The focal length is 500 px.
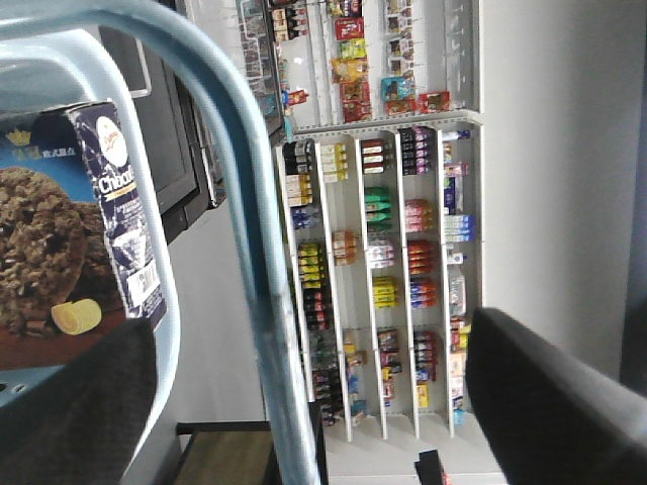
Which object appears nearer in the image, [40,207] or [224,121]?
[224,121]

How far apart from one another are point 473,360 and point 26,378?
23.2cm

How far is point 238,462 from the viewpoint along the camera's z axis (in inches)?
91.17

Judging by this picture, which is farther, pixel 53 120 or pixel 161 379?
pixel 53 120

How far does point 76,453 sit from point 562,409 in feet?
0.24

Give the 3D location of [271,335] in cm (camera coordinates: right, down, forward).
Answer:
(-1.0, 2.8, 12.0)

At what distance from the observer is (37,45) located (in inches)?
9.13

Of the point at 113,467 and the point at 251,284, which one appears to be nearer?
the point at 113,467

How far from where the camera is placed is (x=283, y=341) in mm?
122

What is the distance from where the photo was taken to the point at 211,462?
92.16 inches

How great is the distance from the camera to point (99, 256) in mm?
232

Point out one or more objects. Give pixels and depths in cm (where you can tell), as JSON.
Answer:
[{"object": "basket", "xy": [170, 344]}, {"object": "cookies", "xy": [71, 232], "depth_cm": 22.9}, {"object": "stocked shelves", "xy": [384, 284]}]

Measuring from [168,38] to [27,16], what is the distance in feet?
0.20

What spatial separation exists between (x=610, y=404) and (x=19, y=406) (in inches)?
3.65

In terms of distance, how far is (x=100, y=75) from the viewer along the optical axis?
10.10 inches

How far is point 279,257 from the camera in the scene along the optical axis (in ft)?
0.39

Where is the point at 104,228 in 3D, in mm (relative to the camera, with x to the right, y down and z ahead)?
(-94, 4, 229)

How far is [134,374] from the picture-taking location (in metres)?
0.09
